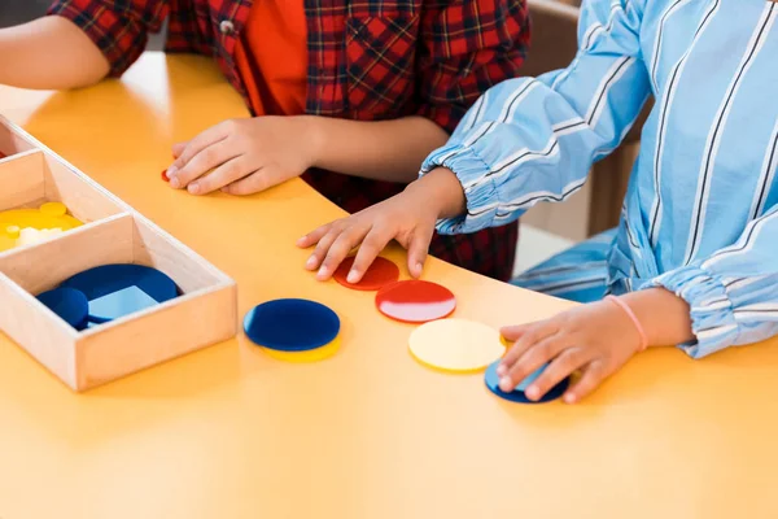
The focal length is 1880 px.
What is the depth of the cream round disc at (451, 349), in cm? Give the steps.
Endpoints: (408, 345), (505, 346)
True size ≈ 7.3 cm
Size in pixels = sqrt((505 - 408)^2 + (346 - 345)^2) = 97 px
Depth = focal length * true size / size in pixels = 1880 * 7.3 / 97 = 141.5 cm
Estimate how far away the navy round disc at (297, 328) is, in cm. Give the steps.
Endpoints: (243, 325), (340, 325)
True size ≈ 7.3 cm
Size in pixels = 340 - 243 = 97 px
Depth = focal length * true size / size in pixels = 1880 * 7.3 / 97 = 141.5 cm
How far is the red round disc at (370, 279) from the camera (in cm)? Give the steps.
Endpoints: (333, 274), (399, 275)
True size ≈ 5.2 cm
Size in pixels = sqrt((399 - 333)^2 + (275 - 274)^2) = 66 px
Depth = focal length * true size / size in pixels = 1880 * 5.2 / 66 = 148.1 cm
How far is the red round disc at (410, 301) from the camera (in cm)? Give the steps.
Endpoints: (374, 301), (456, 301)
True size ≈ 6.3 cm
Size in pixels = 456 - 374 = 82 px
Depth = focal length * true size / size in pixels = 1880 * 6.3 / 82 = 144.4 cm
